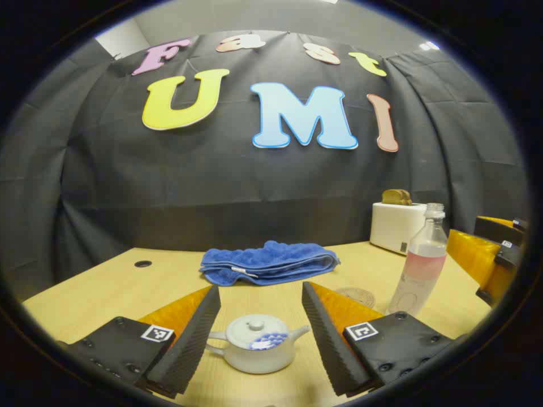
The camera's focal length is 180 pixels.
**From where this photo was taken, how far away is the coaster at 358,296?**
27.4 cm

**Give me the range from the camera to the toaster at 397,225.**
46.9 cm

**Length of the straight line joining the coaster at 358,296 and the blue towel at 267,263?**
23.4 cm

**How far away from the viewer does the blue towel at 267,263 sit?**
42.4 cm

